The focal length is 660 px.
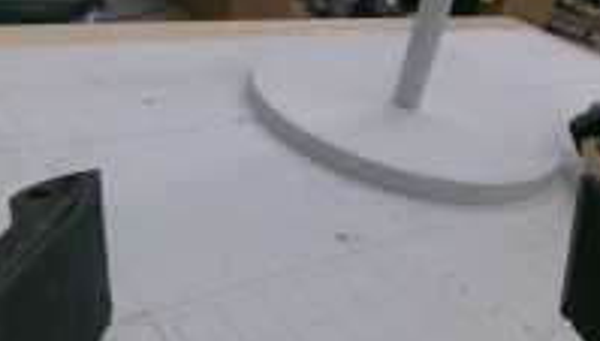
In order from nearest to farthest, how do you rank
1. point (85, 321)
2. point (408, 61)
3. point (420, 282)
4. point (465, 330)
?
1. point (85, 321)
2. point (465, 330)
3. point (420, 282)
4. point (408, 61)

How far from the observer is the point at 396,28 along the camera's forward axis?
2.124 ft

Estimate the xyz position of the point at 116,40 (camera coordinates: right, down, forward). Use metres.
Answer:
(-0.132, -0.093, 0.466)

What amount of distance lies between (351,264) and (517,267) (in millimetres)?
86

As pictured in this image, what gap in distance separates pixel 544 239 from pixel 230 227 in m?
0.168

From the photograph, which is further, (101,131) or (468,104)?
(468,104)

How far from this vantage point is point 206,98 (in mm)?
411

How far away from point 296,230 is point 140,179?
80 millimetres

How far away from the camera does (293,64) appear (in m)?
0.466

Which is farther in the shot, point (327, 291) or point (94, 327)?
point (327, 291)

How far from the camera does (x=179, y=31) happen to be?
50.7cm

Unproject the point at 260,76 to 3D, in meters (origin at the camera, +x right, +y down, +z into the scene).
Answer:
(-0.026, -0.061, 0.431)

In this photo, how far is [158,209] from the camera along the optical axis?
29.7cm

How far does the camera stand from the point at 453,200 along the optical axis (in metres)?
0.362

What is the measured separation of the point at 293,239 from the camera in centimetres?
30.0

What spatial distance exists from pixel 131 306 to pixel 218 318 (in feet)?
0.108

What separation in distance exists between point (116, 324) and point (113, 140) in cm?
13.6

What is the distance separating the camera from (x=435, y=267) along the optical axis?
12.00 inches

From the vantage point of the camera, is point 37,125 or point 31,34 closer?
point 37,125

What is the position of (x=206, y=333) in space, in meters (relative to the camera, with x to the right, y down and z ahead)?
(-0.034, 0.059, 0.237)

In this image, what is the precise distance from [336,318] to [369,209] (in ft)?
0.291

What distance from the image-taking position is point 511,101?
0.496 metres

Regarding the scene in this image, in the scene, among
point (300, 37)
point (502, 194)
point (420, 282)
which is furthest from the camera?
point (300, 37)
